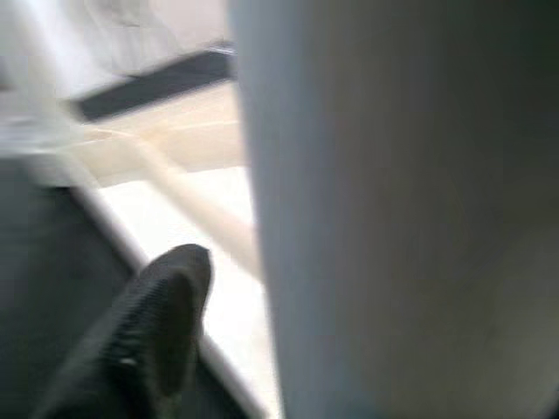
<question>what depth is the spot at [476, 77] at
[A] 114 mm
[B] 81 mm
[C] 58 mm</question>
<answer>C</answer>
<question>Depth to the spot at [497, 138], please.
[A] 60 mm
[B] 106 mm</question>
<answer>A</answer>
<question>From where this photo was taken, how far away is the spot at [324, 20]?
[A] 71 mm
[B] 36 mm</question>
<answer>A</answer>
<question>Could you estimate how far the spot at [304, 54] is from the camera?
[A] 173 mm
[B] 93 mm
[C] 320 mm
[D] 51 mm</question>
<answer>B</answer>
<question>Depth estimate for the spot at [527, 204], please.
[A] 29 mm
[B] 64 mm</question>
<answer>B</answer>
<question>Distance of the spot at [445, 129] from camera < 90 mm?
[A] Yes
[B] No</question>
<answer>A</answer>
<question>Give me the depth of the spot at [368, 182].
[A] 74 mm
[B] 36 mm</question>
<answer>A</answer>
